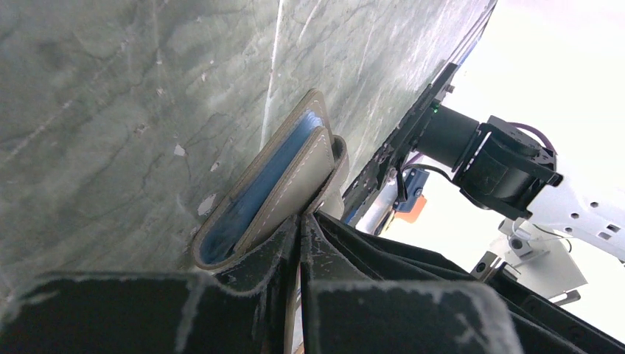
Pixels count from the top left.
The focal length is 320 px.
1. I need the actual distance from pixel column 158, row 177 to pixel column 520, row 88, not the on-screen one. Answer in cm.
67.2
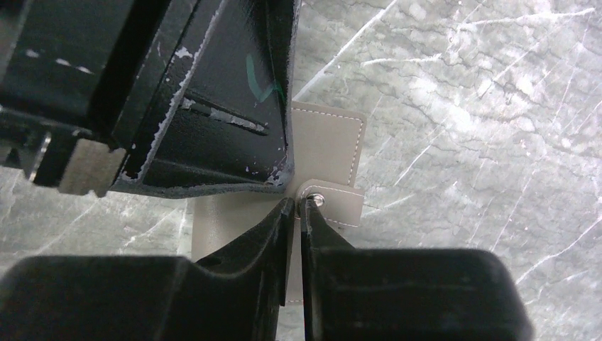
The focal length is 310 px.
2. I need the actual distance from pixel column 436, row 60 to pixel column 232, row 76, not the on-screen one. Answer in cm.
12.7
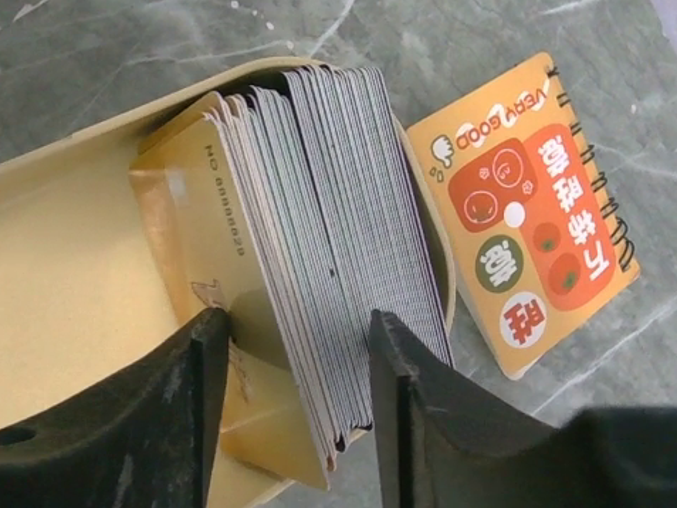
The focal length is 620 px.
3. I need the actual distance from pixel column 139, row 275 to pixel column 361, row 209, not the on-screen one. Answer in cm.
7.3
